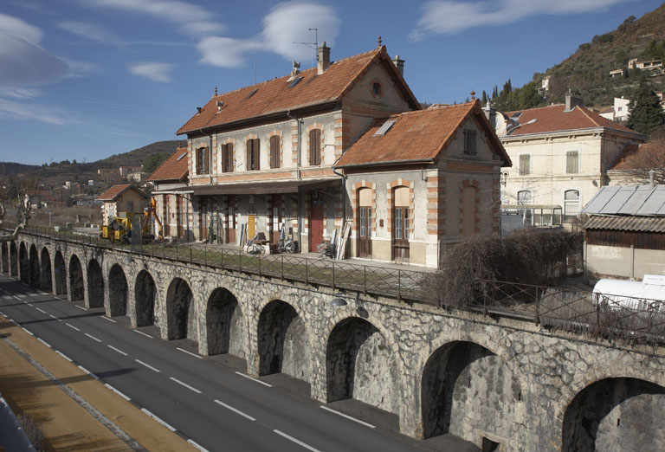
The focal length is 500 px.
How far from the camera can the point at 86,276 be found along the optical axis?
3719 centimetres

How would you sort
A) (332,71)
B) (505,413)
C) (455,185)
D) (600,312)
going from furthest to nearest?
(332,71), (455,185), (505,413), (600,312)

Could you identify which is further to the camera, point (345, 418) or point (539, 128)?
point (539, 128)

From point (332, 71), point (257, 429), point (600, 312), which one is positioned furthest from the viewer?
point (332, 71)

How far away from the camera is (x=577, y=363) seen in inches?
468

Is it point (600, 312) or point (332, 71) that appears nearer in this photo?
point (600, 312)

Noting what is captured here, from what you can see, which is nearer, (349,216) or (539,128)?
(349,216)

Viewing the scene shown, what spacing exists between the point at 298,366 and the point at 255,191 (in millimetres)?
9788

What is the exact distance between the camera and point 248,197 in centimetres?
3198

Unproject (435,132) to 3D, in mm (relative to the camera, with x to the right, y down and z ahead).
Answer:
(4582, -4157, 22328)

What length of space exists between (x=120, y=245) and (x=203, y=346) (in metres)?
12.4

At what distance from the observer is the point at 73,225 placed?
6869 cm

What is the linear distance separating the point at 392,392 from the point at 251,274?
7.83m

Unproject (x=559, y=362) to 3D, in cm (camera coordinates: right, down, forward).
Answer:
(557, 334, 1225)

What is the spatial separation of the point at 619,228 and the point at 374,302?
30.2 feet

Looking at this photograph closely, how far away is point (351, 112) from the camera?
26.0 metres

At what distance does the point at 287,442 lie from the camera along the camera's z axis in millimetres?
16422

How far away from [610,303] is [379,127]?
1569 centimetres

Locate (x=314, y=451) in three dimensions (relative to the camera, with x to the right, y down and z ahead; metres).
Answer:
(-0.56, 7.11, 15.75)

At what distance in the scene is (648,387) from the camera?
11992 mm

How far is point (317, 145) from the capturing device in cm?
2722

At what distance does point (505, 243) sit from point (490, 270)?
1.85 meters

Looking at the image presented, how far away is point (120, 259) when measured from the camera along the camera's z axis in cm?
3209
